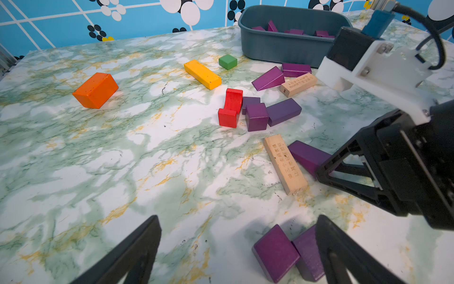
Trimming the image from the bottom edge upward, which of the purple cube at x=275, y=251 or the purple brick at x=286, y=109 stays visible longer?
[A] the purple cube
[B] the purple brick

[B]

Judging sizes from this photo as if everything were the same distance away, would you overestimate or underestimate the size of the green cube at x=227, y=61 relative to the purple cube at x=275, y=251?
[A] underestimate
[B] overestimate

[A]

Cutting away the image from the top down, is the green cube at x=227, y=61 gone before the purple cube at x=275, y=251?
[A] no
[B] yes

[B]

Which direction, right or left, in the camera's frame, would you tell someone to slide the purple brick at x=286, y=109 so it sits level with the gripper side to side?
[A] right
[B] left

[B]

